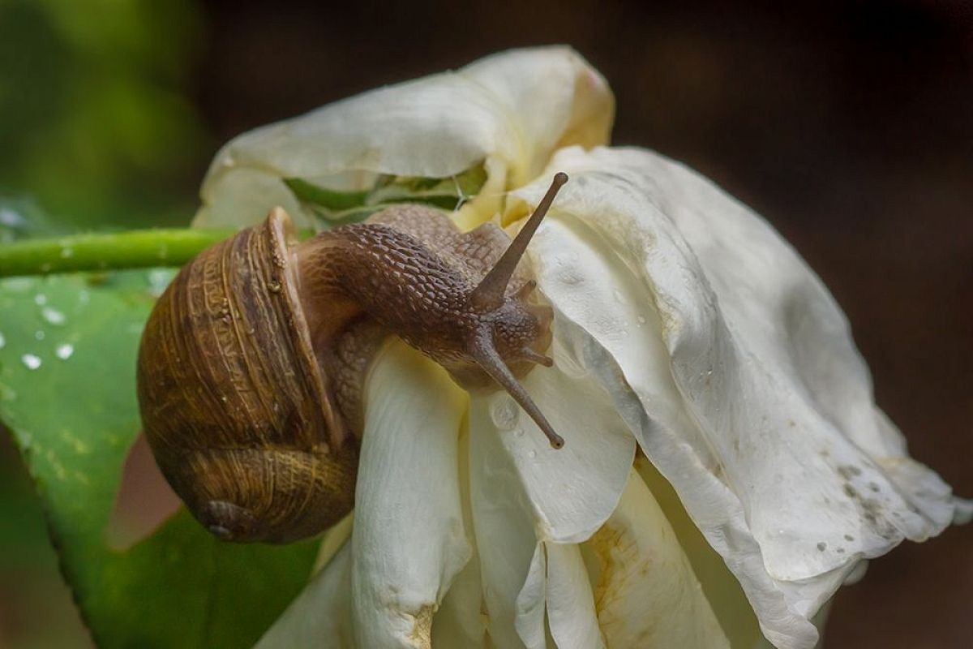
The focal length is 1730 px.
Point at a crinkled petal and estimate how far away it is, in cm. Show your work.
Location: (418, 131)
Endpoints: (203, 186), (605, 88)
Apparent size = sqrt((605 - 203)**2 + (186 - 88)**2) = 414 px
Actual size ~ 4.0 cm
Depth = focal length * actual size / apparent size = 1730 * 4.0 / 414 = 16.7 cm
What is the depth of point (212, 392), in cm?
14.8
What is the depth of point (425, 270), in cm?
14.9
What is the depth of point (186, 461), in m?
0.151
